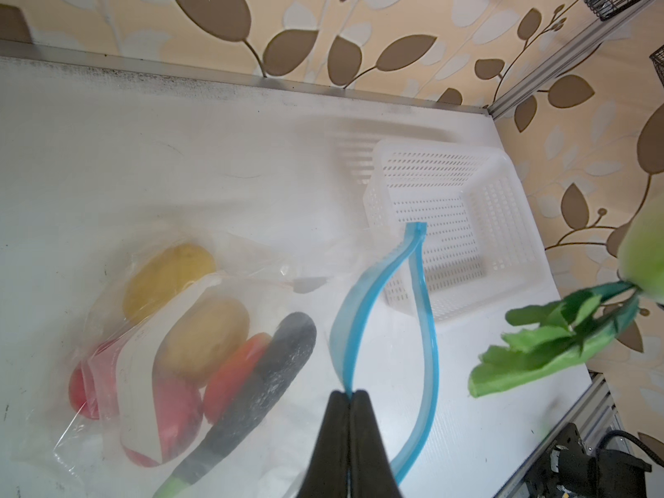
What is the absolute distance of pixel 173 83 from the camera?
0.398m

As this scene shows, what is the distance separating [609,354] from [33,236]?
109.0 cm

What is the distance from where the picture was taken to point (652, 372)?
0.590 m

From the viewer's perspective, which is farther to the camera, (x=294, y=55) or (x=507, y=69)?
(x=507, y=69)

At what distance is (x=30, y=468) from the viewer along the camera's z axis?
0.839 ft

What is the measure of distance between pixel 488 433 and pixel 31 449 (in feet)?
1.929

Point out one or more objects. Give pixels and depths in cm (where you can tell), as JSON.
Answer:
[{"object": "eggplant", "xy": [271, 370]}, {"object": "zipper", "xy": [422, 310]}, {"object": "basket", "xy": [448, 194], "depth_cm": 57.7}]

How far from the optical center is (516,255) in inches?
20.85

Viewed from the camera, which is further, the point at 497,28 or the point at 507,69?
the point at 507,69

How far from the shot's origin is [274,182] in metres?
0.422

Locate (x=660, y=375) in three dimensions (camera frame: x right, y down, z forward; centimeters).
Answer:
(74.5, 26.9, 57.8)

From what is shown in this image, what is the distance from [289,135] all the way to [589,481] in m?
0.734

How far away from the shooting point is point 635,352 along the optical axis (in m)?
0.610

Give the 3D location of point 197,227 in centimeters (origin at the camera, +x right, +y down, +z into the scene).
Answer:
(-16.8, -2.5, 36.1)

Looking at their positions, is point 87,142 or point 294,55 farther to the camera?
point 294,55

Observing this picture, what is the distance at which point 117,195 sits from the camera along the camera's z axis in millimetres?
335

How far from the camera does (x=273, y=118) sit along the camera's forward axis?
0.450 m

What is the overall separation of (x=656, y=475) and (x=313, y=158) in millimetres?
685
